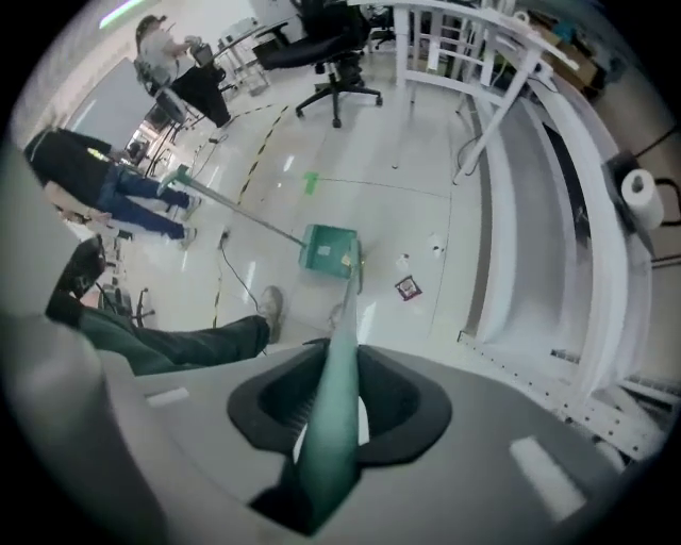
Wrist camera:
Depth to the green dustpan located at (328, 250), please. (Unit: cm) 81.4 cm
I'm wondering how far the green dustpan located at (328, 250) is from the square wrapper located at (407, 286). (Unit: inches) 16.6 in
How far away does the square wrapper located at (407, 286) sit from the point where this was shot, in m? 0.703 m
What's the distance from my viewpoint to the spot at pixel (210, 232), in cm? 104.4 cm
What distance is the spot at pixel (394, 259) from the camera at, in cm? 74.7 cm
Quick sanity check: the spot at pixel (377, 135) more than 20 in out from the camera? yes
